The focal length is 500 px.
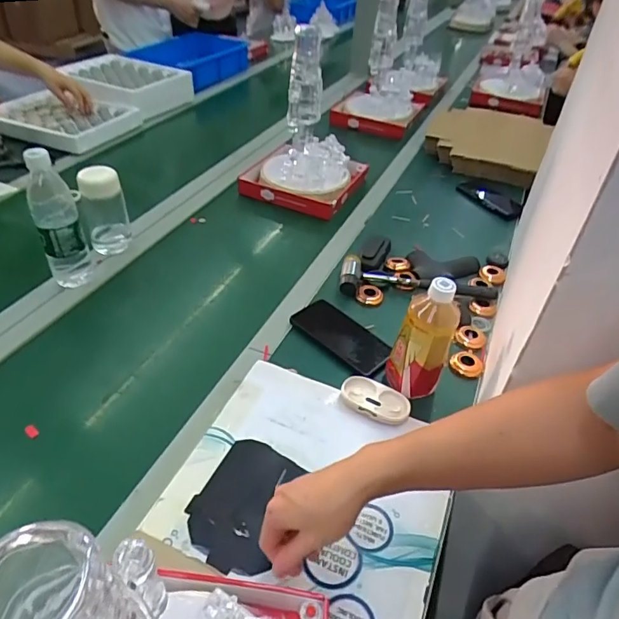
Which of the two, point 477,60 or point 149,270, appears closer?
point 149,270

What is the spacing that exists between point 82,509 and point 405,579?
0.578m

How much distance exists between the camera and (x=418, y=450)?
1.392ft

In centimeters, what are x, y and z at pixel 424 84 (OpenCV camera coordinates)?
(38.3, -74.8, 164.4)

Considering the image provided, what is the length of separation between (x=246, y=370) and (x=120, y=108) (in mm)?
1049

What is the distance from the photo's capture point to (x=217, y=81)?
163.3cm

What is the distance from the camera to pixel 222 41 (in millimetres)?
1939

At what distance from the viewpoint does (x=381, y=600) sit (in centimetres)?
49.9

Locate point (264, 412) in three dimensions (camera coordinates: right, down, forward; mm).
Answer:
(-61, 138, 661)

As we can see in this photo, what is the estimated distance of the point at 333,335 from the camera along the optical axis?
0.774 meters

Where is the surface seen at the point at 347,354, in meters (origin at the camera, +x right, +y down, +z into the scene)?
(0.057, 0.069, 0.750)

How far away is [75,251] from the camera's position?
0.811 m

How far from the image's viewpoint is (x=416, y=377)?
0.668m

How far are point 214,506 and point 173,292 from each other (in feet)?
1.999

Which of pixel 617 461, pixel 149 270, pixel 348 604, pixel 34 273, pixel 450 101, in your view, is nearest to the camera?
pixel 617 461

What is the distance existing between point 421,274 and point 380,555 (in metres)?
0.491

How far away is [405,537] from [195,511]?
23.7 cm

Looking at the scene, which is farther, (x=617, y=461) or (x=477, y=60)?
(x=477, y=60)

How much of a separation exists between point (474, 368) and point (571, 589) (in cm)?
37.9

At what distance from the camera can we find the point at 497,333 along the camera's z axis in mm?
759

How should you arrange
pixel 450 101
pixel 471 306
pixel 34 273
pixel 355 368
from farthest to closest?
pixel 450 101 → pixel 34 273 → pixel 471 306 → pixel 355 368

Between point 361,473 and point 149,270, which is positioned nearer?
point 361,473

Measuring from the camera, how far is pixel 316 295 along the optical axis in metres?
0.848
